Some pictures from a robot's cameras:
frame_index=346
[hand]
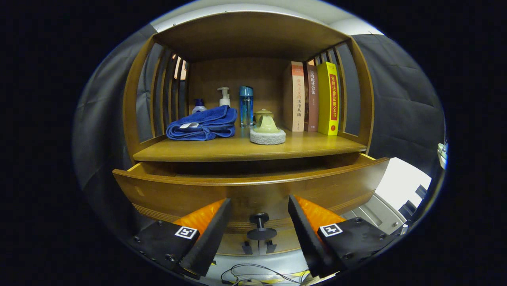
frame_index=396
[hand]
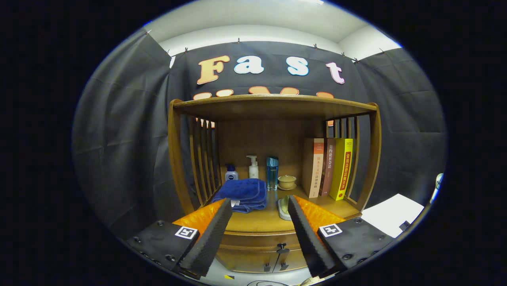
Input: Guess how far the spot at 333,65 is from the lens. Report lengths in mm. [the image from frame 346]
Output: Depth: 271 mm.
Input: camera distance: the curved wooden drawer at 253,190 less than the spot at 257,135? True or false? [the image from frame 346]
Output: True.
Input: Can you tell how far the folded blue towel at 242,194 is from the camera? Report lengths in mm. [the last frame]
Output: Close to 426 mm.
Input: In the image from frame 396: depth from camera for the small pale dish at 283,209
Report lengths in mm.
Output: 369 mm.
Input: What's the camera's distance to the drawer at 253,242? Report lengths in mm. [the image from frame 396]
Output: I'd estimate 268 mm.
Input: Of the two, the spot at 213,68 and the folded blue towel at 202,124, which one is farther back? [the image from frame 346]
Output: I'd go with the spot at 213,68.
